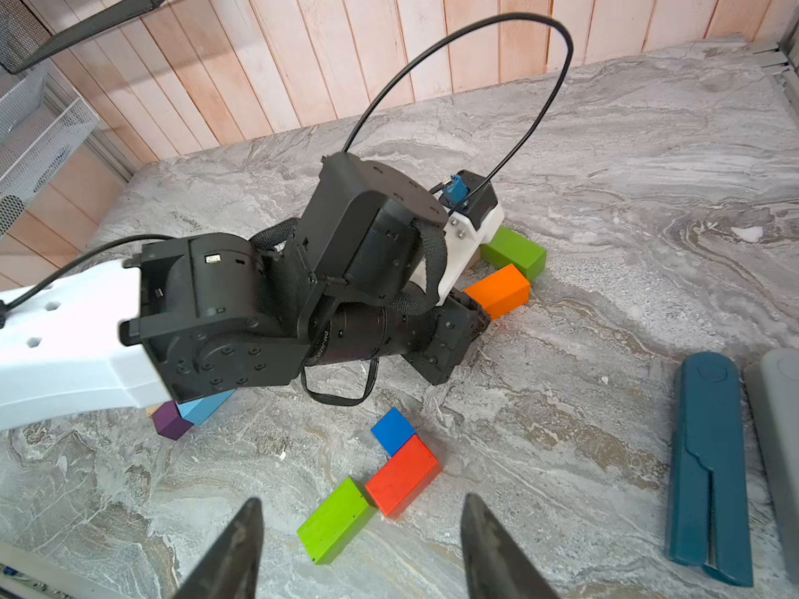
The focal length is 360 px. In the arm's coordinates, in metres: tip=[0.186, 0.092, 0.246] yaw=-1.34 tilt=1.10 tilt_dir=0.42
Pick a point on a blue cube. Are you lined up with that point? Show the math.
Blue cube: pixel (393, 430)
Spot straight below the gripper: (467, 558)
Error right in the image ≈ -0.047 m
Error up in the image ≈ 0.088 m
Image right, in the arm's axes = (cos(yaw), sin(yaw)) = (cos(-1.34), sin(-1.34)) = (0.229, -0.973)
Image up, in the arm's axes = (-sin(yaw), cos(yaw)) = (0.973, 0.229)
Move = error right · image right + error up · image up = -0.047 · (0.229, -0.973) + 0.088 · (0.973, 0.229) = (0.075, 0.066) m
Goal = tip + move = (0.186, 0.092) + (0.075, 0.066) = (0.261, 0.158) m
Length of the move = √(0.075² + 0.066²) = 0.100 m
Lined up (within 0.02 m)? 0.100 ≥ 0.02, so no
